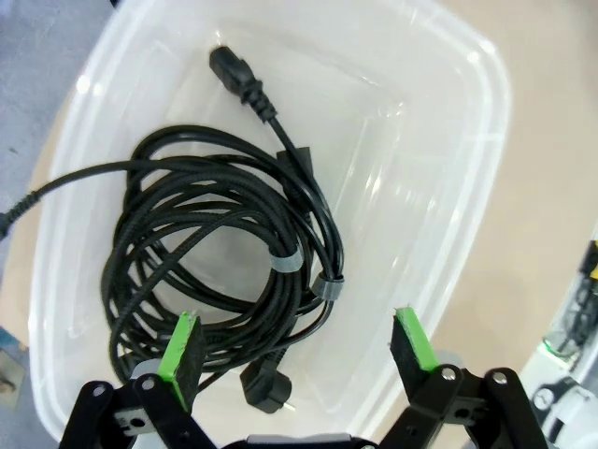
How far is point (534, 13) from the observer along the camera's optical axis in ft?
0.893

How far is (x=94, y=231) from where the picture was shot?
0.609 ft

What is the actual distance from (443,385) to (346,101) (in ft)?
0.717

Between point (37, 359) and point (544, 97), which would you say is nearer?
point (37, 359)

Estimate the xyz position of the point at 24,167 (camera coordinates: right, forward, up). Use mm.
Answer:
(-1037, 968, 238)

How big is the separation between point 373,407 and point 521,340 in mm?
296

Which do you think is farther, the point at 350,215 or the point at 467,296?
the point at 467,296

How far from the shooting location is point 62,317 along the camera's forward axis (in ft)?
0.529

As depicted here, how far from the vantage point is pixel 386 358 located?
19.2 cm

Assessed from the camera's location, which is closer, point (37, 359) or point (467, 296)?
point (37, 359)

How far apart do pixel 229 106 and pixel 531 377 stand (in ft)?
2.167

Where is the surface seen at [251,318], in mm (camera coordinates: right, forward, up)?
(-30, 211, -56)

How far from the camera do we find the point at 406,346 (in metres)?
0.116

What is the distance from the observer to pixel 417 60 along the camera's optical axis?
7.59 inches

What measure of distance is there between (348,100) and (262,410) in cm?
25.4

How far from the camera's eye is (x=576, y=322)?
1.789 feet

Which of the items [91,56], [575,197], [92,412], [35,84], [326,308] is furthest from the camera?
[35,84]

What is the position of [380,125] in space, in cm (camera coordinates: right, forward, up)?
(6.6, 25.8, 8.4)

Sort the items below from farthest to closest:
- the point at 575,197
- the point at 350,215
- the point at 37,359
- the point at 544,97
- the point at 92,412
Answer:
1. the point at 575,197
2. the point at 544,97
3. the point at 350,215
4. the point at 37,359
5. the point at 92,412

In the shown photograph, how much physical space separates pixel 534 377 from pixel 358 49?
2.051 feet

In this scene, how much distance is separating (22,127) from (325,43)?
130.9cm

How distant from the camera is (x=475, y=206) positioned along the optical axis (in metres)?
0.170

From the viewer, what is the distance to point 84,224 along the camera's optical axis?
0.167m
